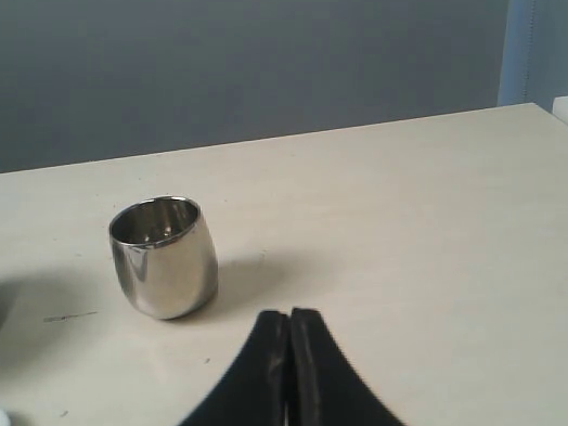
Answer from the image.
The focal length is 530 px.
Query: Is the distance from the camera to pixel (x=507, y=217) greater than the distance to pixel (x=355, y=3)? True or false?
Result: false
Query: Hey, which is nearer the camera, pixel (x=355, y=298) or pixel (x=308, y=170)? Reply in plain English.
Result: Of pixel (x=355, y=298) and pixel (x=308, y=170), the shallower in depth is pixel (x=355, y=298).
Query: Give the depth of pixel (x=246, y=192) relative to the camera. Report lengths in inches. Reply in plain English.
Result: From the viewpoint of this photo, pixel (x=246, y=192) is 22.3 in away.
